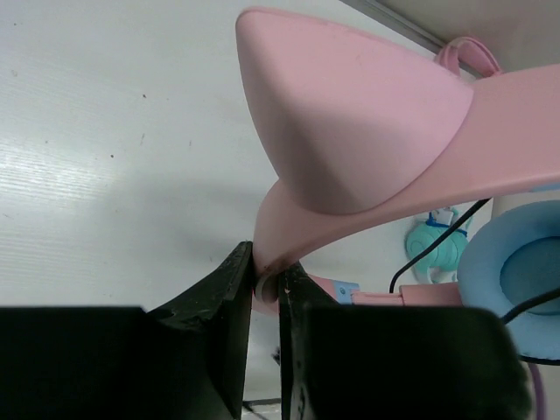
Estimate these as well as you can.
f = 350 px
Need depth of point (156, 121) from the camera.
18.4 inches
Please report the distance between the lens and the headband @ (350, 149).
3.3 inches
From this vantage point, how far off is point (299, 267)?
4.6 inches
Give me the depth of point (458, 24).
26.4 inches
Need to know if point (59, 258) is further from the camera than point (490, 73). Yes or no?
No
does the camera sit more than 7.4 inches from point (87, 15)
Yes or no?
Yes
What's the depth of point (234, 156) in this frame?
20.5 inches
